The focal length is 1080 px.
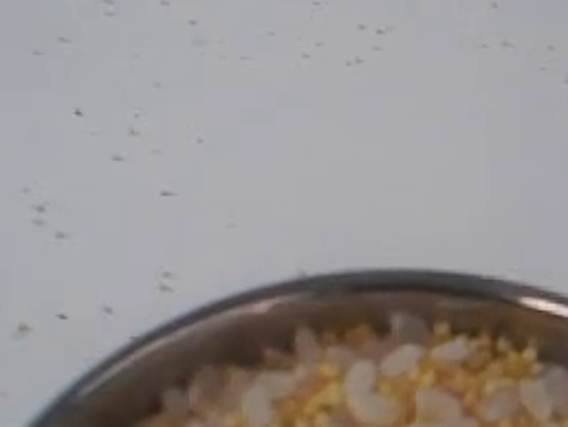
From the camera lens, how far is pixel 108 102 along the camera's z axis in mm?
275

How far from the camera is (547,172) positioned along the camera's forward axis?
0.809 ft

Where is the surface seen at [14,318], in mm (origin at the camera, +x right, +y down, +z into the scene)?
(-51, 20, 211)

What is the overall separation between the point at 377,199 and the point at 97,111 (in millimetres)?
76

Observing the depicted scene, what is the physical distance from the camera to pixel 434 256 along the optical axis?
0.22 meters

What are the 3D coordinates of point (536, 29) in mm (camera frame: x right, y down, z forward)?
(71, -52, 304)

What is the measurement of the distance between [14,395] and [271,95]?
11.2 cm

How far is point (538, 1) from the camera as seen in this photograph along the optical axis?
0.32 m

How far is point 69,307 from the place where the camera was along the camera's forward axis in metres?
0.21

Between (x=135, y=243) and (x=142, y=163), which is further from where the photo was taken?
(x=142, y=163)

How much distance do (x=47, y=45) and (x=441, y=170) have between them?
0.384ft

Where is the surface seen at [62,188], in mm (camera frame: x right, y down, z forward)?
(-49, -5, 246)

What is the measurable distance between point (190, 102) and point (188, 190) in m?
0.04

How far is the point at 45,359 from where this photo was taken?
0.662 ft

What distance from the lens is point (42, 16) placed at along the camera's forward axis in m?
0.31

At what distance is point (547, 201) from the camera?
237 mm

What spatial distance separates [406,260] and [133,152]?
7.3cm

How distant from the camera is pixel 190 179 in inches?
9.73

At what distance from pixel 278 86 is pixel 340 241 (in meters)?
0.07
